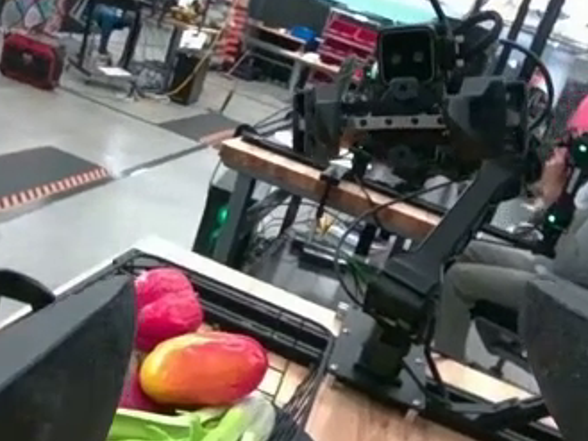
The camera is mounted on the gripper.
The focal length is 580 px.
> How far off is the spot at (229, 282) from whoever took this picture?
881 mm.
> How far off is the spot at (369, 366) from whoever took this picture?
728 mm.
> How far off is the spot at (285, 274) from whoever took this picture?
2636 mm.
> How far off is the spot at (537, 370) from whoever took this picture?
102 mm.
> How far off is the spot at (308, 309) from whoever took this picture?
871 mm.
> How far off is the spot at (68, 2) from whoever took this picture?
5271 mm.
